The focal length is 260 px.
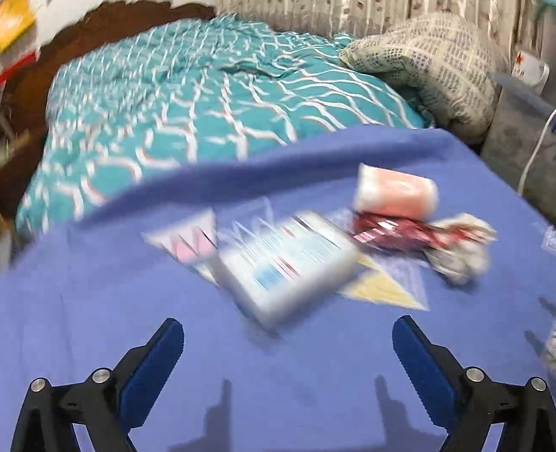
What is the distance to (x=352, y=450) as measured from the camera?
11.3cm

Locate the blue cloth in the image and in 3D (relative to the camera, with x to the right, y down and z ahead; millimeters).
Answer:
(84,305), at (-185, 69, 189)

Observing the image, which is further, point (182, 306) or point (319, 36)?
point (319, 36)

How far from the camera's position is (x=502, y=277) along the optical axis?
20.2 cm

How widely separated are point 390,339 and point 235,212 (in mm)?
202

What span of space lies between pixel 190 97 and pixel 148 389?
0.703 metres

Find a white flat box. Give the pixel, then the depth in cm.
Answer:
(288, 262), 18.3 cm

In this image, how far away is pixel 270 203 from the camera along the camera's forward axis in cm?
29.7

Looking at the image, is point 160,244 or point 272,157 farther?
point 272,157

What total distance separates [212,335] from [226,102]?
534 millimetres

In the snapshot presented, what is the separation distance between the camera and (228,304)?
19.9cm

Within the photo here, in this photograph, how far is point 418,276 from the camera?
0.211 metres

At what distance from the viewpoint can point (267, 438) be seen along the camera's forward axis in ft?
0.405

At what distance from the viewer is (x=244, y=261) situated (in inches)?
7.31

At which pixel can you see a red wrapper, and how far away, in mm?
(399, 232), 224 mm

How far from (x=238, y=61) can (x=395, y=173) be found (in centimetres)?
81.6

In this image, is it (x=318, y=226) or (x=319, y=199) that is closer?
(x=318, y=226)

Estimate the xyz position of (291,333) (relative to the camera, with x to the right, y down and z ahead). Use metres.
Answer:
(0.010, 0.078, 0.179)

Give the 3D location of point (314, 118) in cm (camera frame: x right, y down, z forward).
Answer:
(6.1, -18.7, 42.4)

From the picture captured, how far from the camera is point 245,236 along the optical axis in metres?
0.257
